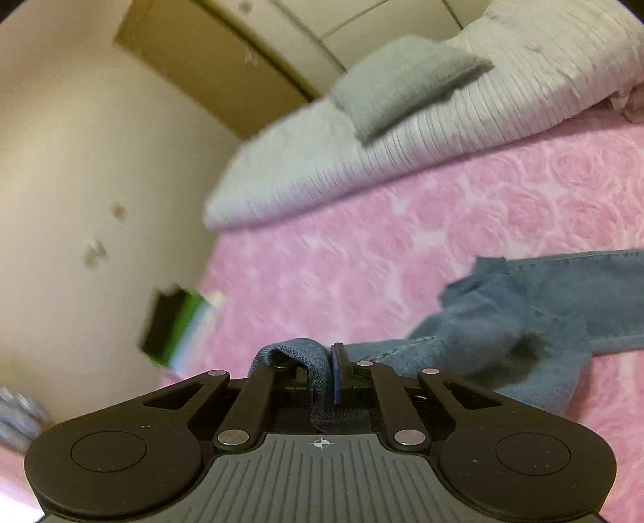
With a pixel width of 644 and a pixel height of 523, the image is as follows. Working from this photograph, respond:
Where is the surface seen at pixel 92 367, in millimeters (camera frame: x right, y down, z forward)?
(-1365, 544, 1368)

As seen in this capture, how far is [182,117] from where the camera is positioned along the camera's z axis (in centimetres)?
185.1

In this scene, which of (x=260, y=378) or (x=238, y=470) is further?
(x=260, y=378)

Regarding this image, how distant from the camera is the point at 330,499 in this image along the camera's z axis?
4.1cm

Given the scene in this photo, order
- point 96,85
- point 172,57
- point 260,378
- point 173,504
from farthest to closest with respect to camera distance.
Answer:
1. point 172,57
2. point 96,85
3. point 260,378
4. point 173,504

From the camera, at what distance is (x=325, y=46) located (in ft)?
5.65

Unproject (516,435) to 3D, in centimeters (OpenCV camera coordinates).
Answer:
(4.5, 3.6, 5.0)

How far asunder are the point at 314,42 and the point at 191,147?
119.7 centimetres

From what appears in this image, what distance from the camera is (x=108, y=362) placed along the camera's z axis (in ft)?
4.76

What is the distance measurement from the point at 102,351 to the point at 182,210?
108.0 cm

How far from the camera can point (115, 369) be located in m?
1.48

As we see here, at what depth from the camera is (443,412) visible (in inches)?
2.60

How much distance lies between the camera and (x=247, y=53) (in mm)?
1728

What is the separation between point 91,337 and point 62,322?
21.5 centimetres

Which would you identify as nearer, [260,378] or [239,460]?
[239,460]

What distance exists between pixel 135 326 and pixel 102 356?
304mm

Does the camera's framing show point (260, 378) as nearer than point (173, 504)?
No

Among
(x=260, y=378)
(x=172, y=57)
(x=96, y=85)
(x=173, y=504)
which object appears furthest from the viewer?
(x=172, y=57)

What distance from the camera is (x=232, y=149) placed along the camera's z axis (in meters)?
2.17

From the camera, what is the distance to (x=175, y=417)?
60mm

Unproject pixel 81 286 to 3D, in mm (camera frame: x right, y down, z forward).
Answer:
(-1397, 54, 1355)

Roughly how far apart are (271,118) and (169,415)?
2.55m

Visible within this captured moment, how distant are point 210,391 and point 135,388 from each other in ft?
6.58
